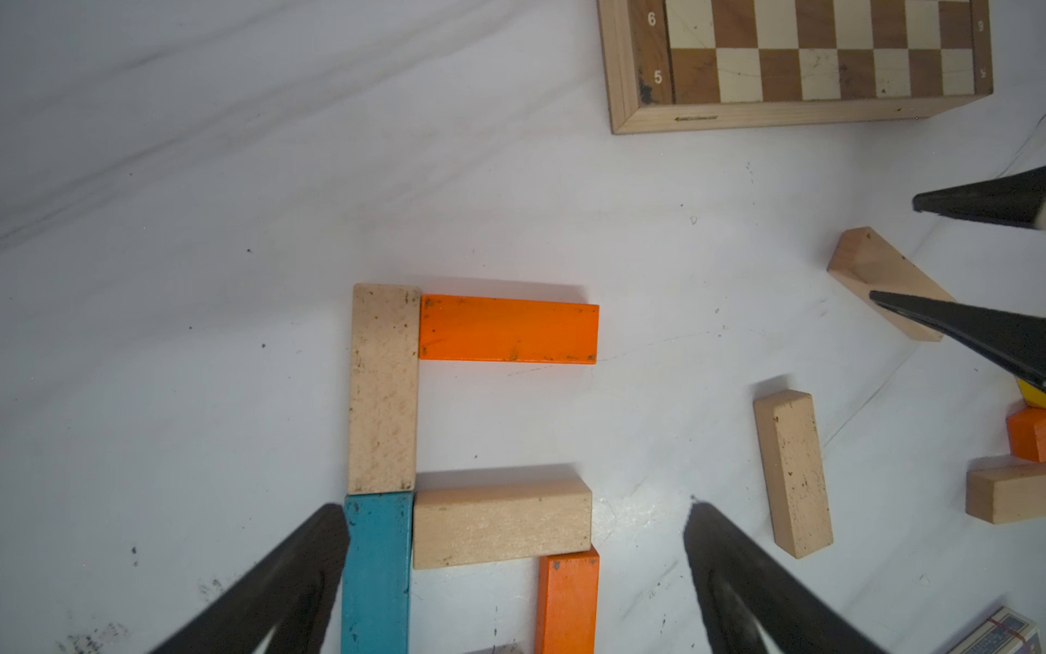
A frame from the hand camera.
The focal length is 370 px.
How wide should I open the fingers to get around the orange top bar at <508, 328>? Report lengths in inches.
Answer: 1.1 inches
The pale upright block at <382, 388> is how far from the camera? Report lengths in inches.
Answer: 6.6 inches
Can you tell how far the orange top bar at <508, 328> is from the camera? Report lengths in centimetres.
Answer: 17.9 centimetres
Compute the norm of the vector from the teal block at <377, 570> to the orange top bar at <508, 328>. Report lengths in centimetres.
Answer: 12.0 centimetres
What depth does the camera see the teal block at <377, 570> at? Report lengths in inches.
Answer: 6.6 inches
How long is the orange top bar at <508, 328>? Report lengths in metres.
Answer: 0.088 metres
